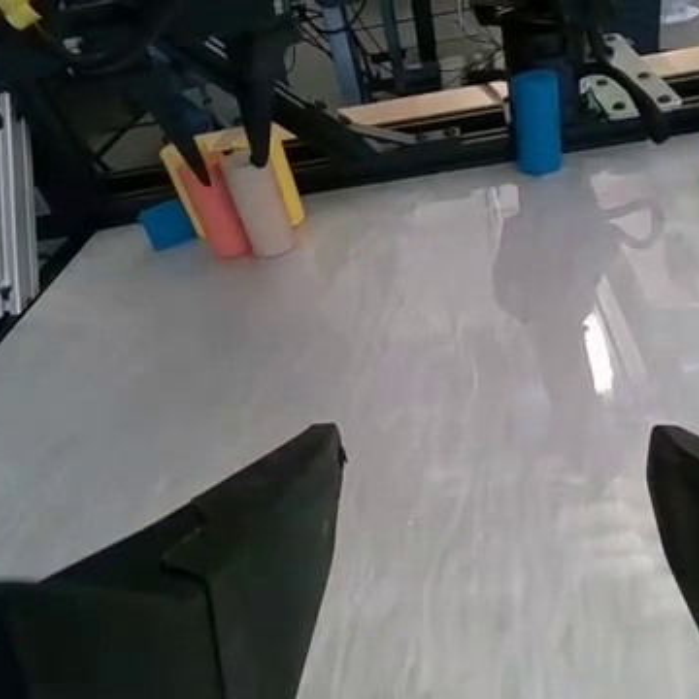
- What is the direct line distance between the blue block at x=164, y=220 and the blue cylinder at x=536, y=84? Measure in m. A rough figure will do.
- Looks like 0.26 m.
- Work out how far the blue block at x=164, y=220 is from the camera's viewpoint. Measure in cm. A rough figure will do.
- Roughly 43 cm from the viewpoint.
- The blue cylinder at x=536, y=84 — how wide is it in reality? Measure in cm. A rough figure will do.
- That'd be about 3 cm.
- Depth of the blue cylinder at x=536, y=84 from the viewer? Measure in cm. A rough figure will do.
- Its depth is about 40 cm.
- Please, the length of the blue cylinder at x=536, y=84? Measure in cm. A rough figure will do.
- I make the blue cylinder at x=536, y=84 about 6 cm.
